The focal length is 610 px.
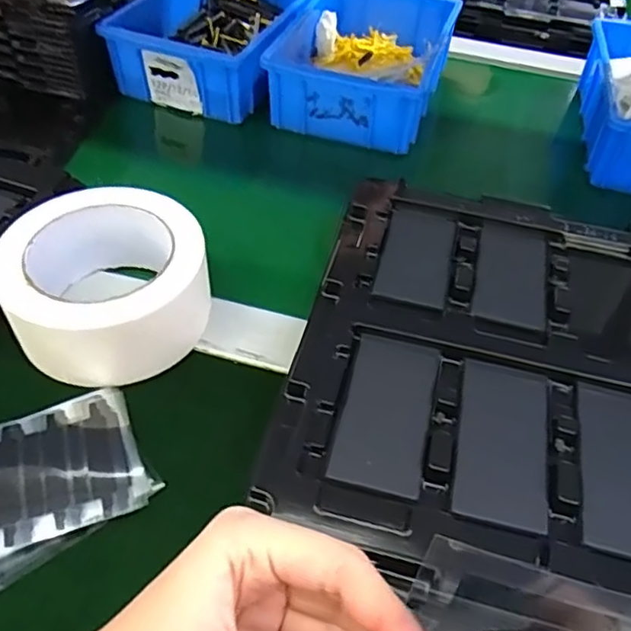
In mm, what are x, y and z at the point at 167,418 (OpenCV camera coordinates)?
(-82, 57, 343)

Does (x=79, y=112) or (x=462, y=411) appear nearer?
(x=462, y=411)

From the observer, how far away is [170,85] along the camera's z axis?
1.791ft

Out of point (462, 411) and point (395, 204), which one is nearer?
point (462, 411)

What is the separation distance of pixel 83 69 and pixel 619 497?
1.687ft

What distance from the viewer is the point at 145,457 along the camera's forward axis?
1.058ft

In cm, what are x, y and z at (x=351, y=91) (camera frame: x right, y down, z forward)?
(3.0, -18.4, 49.7)

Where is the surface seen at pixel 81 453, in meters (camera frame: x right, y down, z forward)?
(-0.120, 0.070, 0.318)

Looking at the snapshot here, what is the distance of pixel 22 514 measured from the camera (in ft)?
0.968

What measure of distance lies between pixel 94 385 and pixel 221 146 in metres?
0.300

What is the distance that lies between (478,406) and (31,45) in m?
0.478

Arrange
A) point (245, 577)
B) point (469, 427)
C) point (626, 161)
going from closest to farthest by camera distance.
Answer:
point (245, 577)
point (469, 427)
point (626, 161)

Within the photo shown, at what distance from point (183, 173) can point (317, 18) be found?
19.8 cm

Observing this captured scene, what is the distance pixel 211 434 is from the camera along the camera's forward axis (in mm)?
342

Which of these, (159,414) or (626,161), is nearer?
(159,414)

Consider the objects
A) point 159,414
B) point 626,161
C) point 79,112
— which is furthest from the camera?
point 79,112

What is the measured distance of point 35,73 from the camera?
54.7 cm

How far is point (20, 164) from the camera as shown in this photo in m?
0.475

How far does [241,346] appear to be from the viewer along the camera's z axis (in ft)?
1.227

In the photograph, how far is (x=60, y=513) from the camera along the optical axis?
296 mm

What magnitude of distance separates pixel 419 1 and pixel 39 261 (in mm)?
459

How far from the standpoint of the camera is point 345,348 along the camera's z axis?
1.091 feet

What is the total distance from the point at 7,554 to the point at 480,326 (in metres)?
0.265
